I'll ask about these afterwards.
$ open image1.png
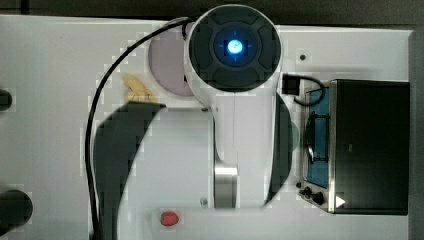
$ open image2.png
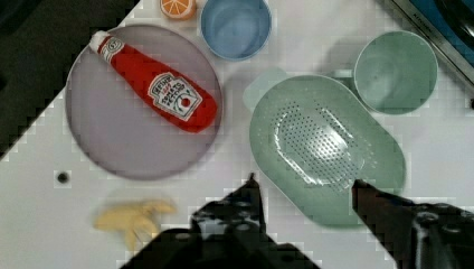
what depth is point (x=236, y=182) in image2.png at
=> 577 millimeters.
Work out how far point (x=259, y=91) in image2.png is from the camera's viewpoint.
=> 557 millimeters.
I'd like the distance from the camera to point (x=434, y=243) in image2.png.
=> 112 millimeters.
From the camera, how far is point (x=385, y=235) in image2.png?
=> 150 millimeters.
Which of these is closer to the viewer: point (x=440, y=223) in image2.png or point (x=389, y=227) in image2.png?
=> Point (x=440, y=223) in image2.png.
